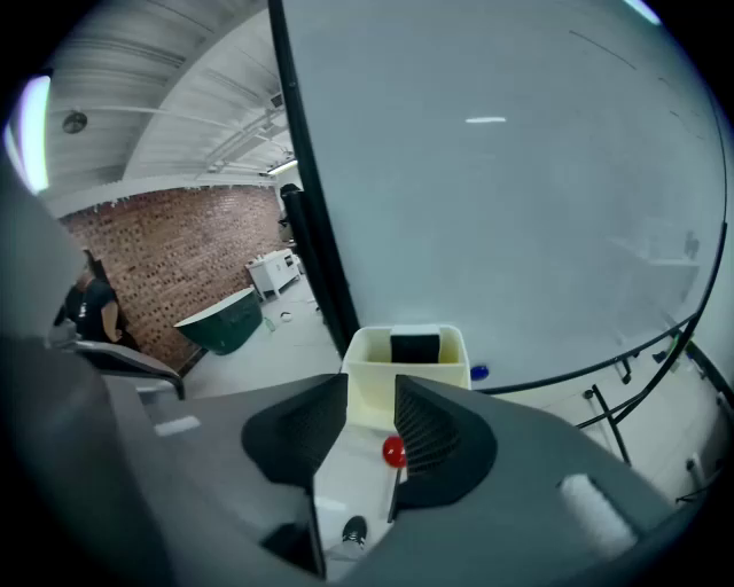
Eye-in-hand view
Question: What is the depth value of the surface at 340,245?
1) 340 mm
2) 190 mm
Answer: 2)

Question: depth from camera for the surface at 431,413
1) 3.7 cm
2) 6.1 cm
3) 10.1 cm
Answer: 2)

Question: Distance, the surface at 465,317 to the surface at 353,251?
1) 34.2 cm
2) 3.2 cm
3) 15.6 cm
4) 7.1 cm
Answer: 3)

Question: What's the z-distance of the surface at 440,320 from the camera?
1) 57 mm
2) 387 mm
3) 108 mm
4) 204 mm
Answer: 4)

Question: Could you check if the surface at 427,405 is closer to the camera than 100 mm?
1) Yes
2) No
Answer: 1)

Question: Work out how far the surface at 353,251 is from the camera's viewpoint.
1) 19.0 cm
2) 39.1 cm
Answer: 1)

